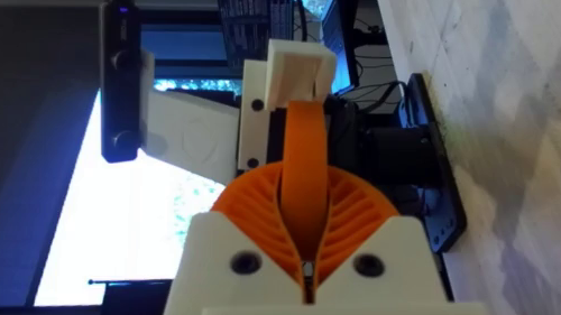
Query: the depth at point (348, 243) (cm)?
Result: 12 cm.
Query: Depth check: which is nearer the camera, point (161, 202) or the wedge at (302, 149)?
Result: The wedge at (302, 149).
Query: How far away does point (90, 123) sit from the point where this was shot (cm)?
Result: 298 cm.
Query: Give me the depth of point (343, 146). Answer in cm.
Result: 40 cm.
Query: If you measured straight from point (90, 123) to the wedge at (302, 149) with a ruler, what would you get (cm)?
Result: 315 cm.
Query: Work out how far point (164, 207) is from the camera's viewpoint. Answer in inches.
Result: 106 in.
